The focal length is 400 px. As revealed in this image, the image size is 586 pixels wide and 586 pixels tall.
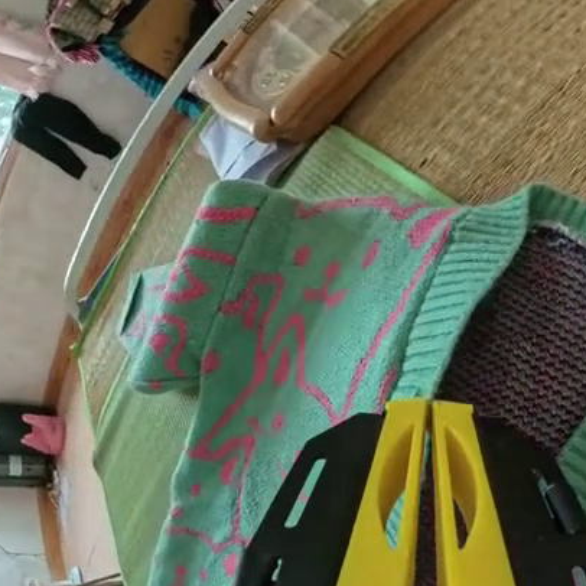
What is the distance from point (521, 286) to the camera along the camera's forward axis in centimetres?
16.4

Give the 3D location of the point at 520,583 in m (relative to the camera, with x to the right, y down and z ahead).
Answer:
(0.037, 0.049, 0.048)

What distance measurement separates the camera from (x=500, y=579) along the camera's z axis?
5.0cm

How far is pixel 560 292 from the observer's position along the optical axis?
0.494ft

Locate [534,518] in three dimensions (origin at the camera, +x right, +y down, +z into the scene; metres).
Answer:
(0.046, 0.043, 0.060)

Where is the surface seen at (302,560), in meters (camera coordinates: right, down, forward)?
(-0.001, 0.048, 0.064)

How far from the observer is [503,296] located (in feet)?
0.554

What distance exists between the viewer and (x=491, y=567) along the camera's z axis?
0.174 ft

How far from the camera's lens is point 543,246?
16.4cm

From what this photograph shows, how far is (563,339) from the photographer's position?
14.4 centimetres

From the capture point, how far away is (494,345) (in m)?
0.164

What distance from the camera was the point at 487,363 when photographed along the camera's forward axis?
16.4 cm
